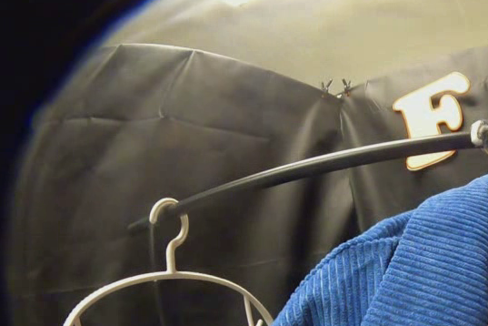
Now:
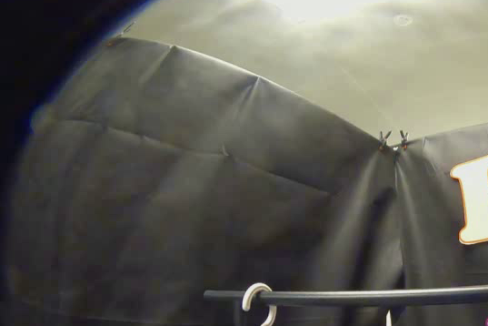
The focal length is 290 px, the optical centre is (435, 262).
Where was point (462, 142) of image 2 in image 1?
[403, 79]
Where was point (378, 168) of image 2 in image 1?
[321, 114]
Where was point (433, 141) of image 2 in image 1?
[375, 83]
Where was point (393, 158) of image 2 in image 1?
[337, 105]
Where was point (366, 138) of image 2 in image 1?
[306, 89]
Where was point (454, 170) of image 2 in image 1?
[396, 103]
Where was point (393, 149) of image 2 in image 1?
[337, 97]
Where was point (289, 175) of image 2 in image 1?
[226, 127]
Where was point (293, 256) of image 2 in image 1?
[234, 202]
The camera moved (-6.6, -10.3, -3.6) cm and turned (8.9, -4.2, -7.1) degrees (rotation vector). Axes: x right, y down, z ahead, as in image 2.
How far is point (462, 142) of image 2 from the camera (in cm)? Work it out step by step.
Same point in image 1: (403, 79)
Lens distortion: too large to triangulate
Depth ≈ 93.7 cm
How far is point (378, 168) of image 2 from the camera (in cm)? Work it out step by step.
Same point in image 1: (321, 114)
Lens distortion: too large to triangulate
Depth ≈ 94.5 cm
